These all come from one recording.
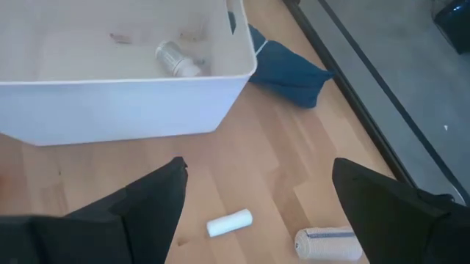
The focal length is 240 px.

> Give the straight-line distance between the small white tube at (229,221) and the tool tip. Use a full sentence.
Measured at the fingertips, my distance to the small white tube at (229,221) is 12.7 in.
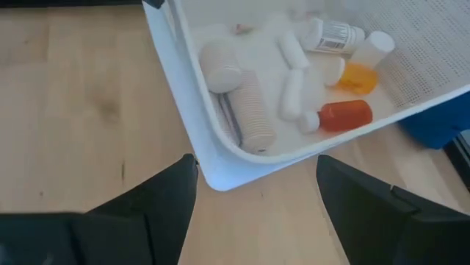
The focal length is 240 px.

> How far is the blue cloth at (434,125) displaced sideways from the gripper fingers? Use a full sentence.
The left/right gap between the gripper fingers and the blue cloth at (434,125) measures 10.8 in right.
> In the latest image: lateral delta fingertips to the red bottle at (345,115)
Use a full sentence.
I need to move sideways to line up with the red bottle at (345,115), and the move is 5.9 in right.
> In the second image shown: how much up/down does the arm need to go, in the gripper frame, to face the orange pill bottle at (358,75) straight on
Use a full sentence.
Seen from the wrist camera, the orange pill bottle at (358,75) sits off the gripper axis vertically, at 0.2 in up.
